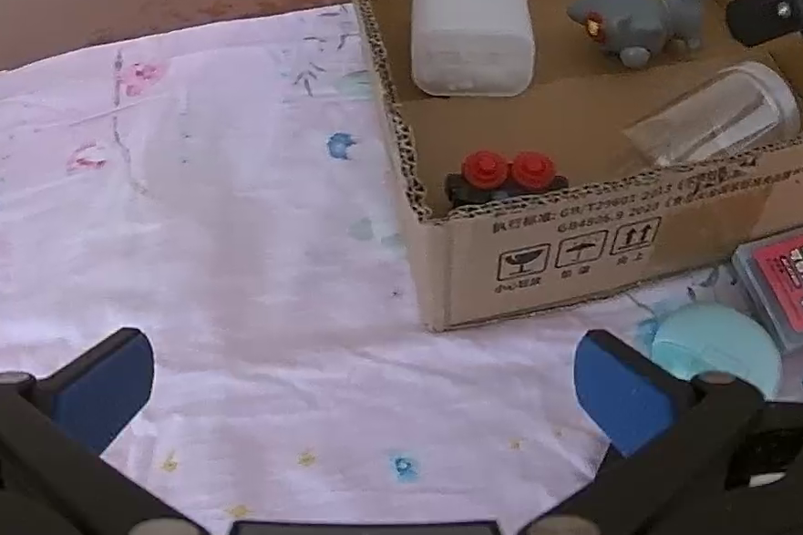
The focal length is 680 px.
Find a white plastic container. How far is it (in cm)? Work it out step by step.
Pixel: (469, 23)
Opposite edges: (410, 28), (532, 28)
Size in the image = 532 - 410 = 122 px
Physical size ≈ 6.2 cm
Distance from the camera = focal length · physical size / size in the image = 680 · 6.2 / 122 = 34.6 cm
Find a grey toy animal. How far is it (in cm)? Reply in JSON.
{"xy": [641, 15], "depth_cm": 33.6}
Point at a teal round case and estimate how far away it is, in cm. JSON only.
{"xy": [719, 347], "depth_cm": 23.9}
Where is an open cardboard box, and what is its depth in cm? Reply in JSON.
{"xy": [645, 258], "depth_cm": 26.6}
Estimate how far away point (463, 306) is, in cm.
26.7
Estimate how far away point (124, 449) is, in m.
0.248
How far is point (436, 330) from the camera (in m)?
0.277
